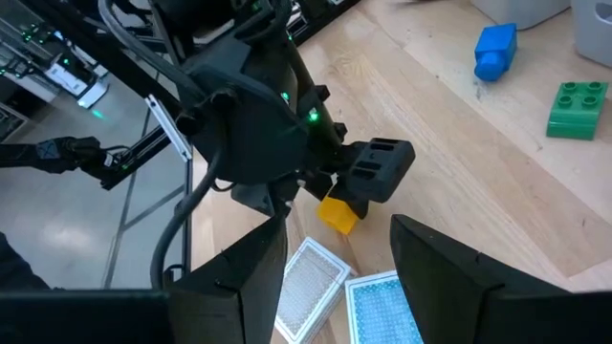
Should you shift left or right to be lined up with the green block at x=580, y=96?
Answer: right
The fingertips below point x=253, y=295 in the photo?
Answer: no
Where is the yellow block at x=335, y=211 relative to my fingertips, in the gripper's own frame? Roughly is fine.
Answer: 1 inch right, then 4 inches down, then 8 inches forward
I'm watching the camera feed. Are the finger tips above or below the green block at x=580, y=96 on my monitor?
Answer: below
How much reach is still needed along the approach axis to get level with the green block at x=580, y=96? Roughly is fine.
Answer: 7 inches
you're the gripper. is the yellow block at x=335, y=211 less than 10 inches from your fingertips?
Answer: yes
